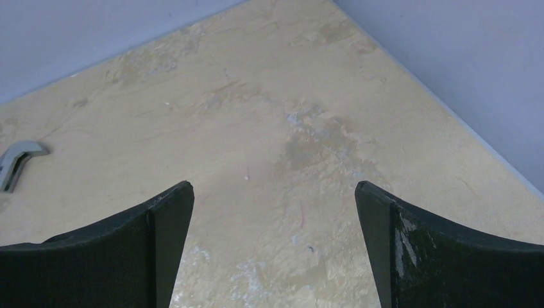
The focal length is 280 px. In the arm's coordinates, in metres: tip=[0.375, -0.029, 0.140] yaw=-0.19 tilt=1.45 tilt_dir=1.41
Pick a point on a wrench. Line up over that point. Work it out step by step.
Wrench: pixel (23, 150)
Where the gripper would land: (298, 247)
Gap right in the picture: about -0.341 m
Gap up in the picture: about 0.124 m
Picture right, in the arm's axes = (cos(yaw), sin(yaw)) = (cos(-0.19), sin(-0.19)) = (0.982, -0.189)
Picture up, in the arm's axes = (-sin(yaw), cos(yaw)) = (0.189, 0.982)
Move = gap right * picture right + gap up * picture up = -0.341 * (0.982, -0.189) + 0.124 * (0.189, 0.982) = (-0.311, 0.186) m
Goal = tip + move = (0.375, -0.029) + (-0.311, 0.186) = (0.064, 0.157) m
Length of the move = sqrt((-0.311)^2 + 0.186^2) = 0.362 m
Lined up before the move (within 0.02 m)? 0.362 >= 0.02, so no
